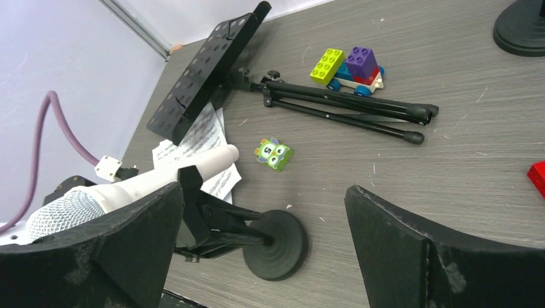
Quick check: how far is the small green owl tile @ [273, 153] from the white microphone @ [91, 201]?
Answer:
roughly 353mm
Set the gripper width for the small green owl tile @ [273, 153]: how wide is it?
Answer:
Best guess: 45mm.
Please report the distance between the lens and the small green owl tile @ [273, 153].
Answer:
I'd estimate 523mm.
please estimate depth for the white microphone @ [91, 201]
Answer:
Somewhere near 199mm.
